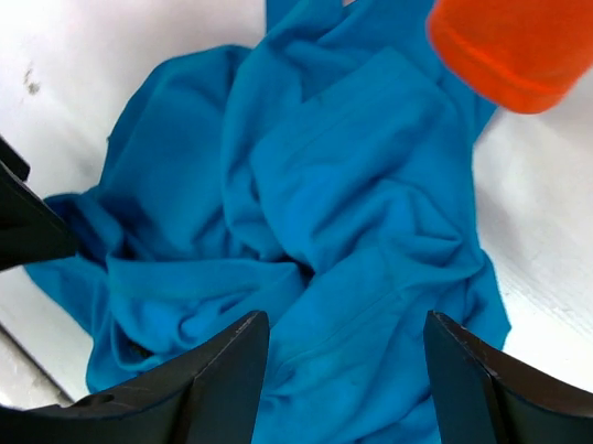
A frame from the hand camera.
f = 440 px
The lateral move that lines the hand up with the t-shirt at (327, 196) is 9mm left.
